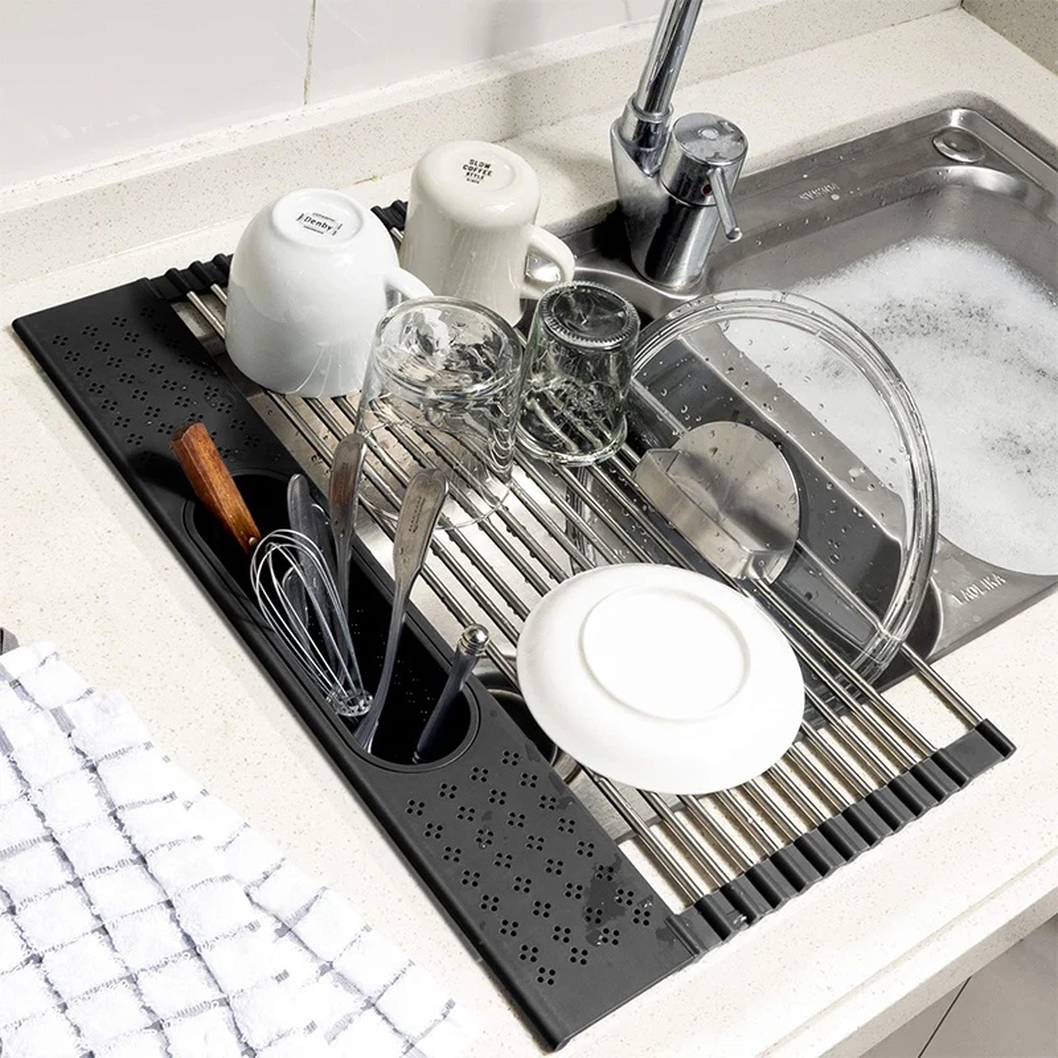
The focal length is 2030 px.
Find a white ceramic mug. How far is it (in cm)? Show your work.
Pixel: (312, 294)
Opposite edges: (278, 392), (344, 196)
Apparent size = √((344 − 278)² + (392 − 196)²) = 207 px
Physical size ≈ 11.3 cm
Distance = focal length × physical size ÷ apparent size = 2030 × 11.3 ÷ 207 = 110.8 cm
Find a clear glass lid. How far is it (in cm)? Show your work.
Pixel: (790, 460)
Opposite edges: (681, 307), (909, 630)
Apparent size = √((909 − 681)² + (630 − 307)²) = 395 px
Physical size ≈ 22.7 cm
Distance = focal length × physical size ÷ apparent size = 2030 × 22.7 ÷ 395 = 116.7 cm
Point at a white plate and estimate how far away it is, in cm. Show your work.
Pixel: (661, 677)
Opposite edges: (521, 635), (799, 722)
Apparent size = √((799 − 521)² + (722 − 635)²) = 291 px
Physical size ≈ 14.4 cm
Distance = focal length × physical size ÷ apparent size = 2030 × 14.4 ÷ 291 = 100.5 cm
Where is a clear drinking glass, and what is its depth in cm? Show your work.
Pixel: (441, 406)
Opposite edges: (441, 525), (448, 298)
Apparent size = √((448 − 441)² + (525 − 298)²) = 227 px
Physical size ≈ 12.5 cm
Distance = focal length × physical size ÷ apparent size = 2030 × 12.5 ÷ 227 = 111.8 cm
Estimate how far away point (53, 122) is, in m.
1.166
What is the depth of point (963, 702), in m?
1.098
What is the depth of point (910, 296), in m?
1.533
